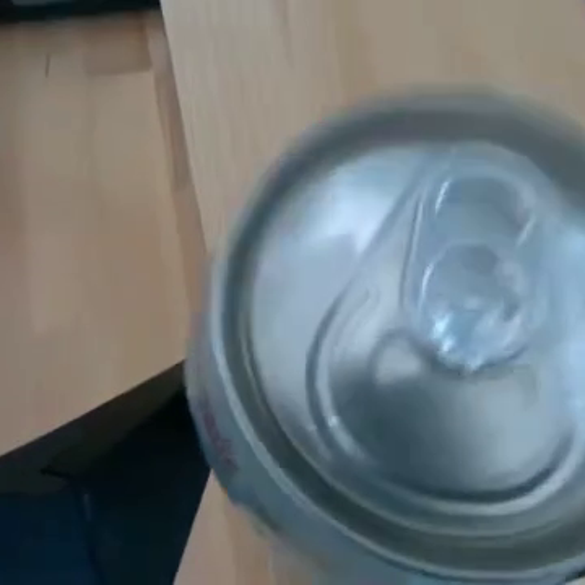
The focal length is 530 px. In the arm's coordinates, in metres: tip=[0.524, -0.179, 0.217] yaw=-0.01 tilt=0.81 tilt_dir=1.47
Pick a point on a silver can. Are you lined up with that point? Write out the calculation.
Silver can: at (463, 325)
Going straight down, the gripper lands at: (407, 382)
Gap right in the image ≈ 0.001 m
Gap up in the image ≈ -0.003 m
Image right, in the arm's axes = (cos(yaw), sin(yaw)) = (cos(-0.01), sin(-0.01)) = (1.000, -0.010)
Image up, in the arm's axes = (-sin(yaw), cos(yaw)) = (0.010, 1.000)
Move = gap right × image right + gap up × image up = 0.001 × (1.000, -0.010) + (-0.003) × (0.010, 1.000) = (0.001, -0.003) m
Target = tip + move = (0.524, -0.179) + (0.001, -0.003) = (0.525, -0.182) m
Distance to move = √(0.001² + (-0.003)²) = 0.003 m
Lined up (within 0.02 m)? 0.003 < 0.02, so yes
